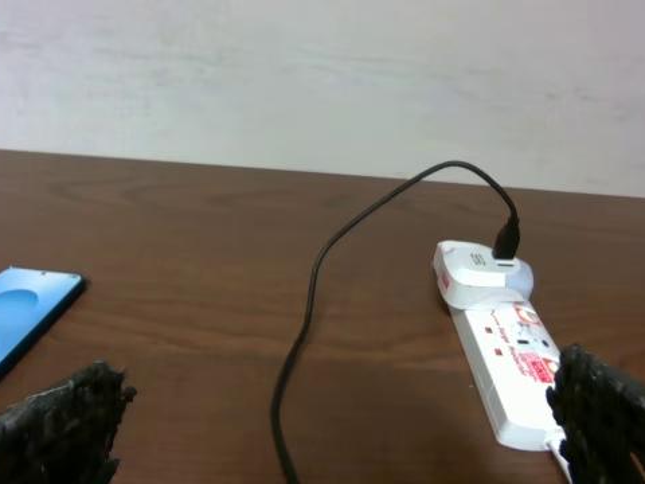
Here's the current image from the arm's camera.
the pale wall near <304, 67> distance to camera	53.2 centimeters.
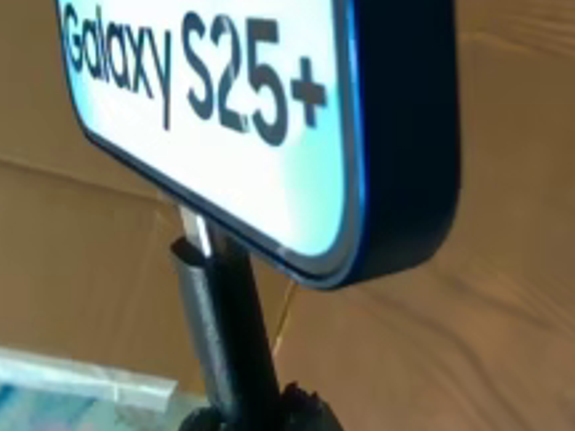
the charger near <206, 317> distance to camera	9.0 centimeters.
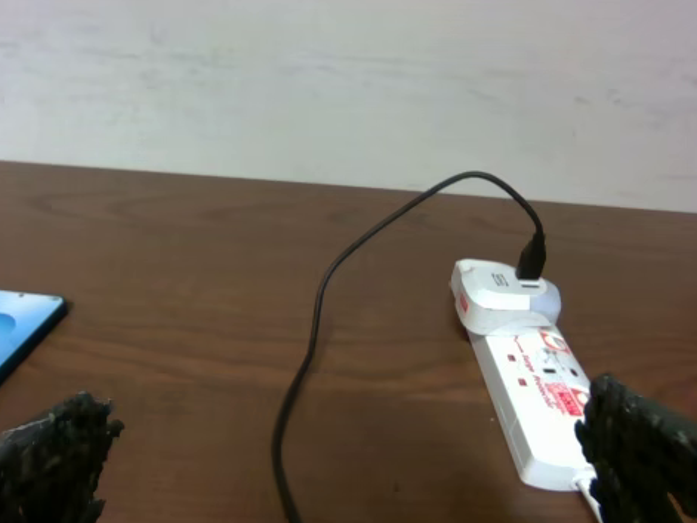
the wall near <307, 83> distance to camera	53.9 centimeters.
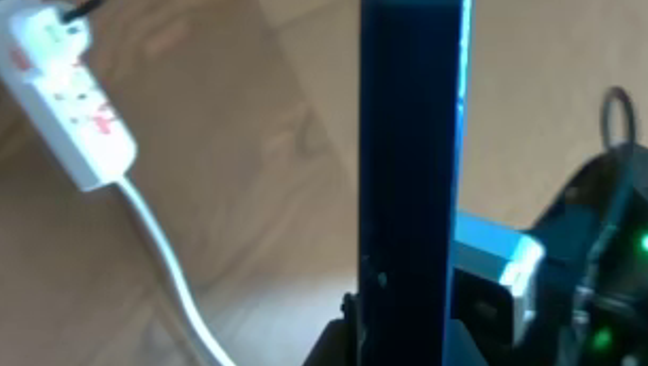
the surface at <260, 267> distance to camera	78.9 centimeters.
